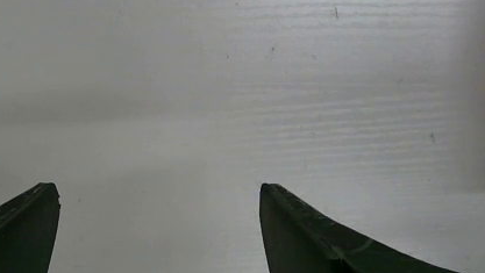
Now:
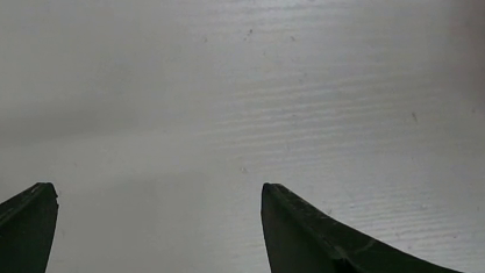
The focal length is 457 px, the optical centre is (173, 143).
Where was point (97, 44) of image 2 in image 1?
[120, 57]
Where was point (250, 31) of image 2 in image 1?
[272, 49]
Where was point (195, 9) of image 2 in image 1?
[219, 26]
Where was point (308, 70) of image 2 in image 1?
[328, 89]
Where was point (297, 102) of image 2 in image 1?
[315, 120]
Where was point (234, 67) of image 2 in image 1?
[254, 84]
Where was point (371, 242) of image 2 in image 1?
on the gripper
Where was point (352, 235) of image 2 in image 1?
on the gripper
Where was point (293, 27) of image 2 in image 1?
[315, 46]
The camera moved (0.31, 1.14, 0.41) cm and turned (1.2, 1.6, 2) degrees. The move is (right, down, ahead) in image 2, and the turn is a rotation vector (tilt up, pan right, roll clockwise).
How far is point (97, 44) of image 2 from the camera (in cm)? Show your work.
In image 1: (120, 57)
Lens distortion: small
Corrected for the turn = (120, 57) rotated by (-1.2, -1.6, -2) degrees = (104, 69)
Disparity in y = 69 - 44 = 25 px
Pixels from centre = 69 - 143 = -74 px
Depth = (focal length * move down - pixels from centre * move ahead) / disparity = (457 * 1.14 - (-74) * 0.41) / 25 = (520.98 - (-30.34)) / 25 = 551.32 / 25 = 22.1 cm
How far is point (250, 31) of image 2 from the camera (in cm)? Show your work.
In image 1: (272, 49)
Lens distortion: small
Corrected for the turn = (272, 49) rotated by (-1.2, -1.6, -2) degrees = (255, 56)
Disparity in y = 56 - 31 = 25 px
Pixels from centre = 56 - 143 = -87 px
Depth = (focal length * move down - pixels from centre * move ahead) / disparity = (457 * 1.14 - (-87) * 0.41) / 25 = (520.98 - (-35.67)) / 25 = 556.65 / 25 = 22.3 cm
